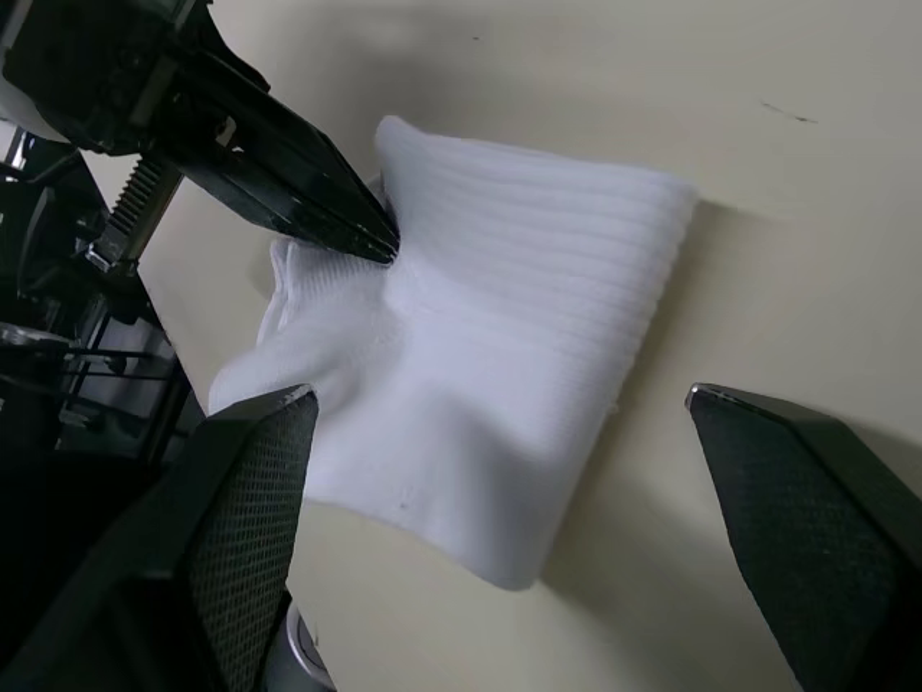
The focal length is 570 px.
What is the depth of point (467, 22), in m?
0.20
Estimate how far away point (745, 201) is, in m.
0.11
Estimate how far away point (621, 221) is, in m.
0.11
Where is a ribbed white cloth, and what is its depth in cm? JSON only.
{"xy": [466, 366], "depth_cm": 13.0}
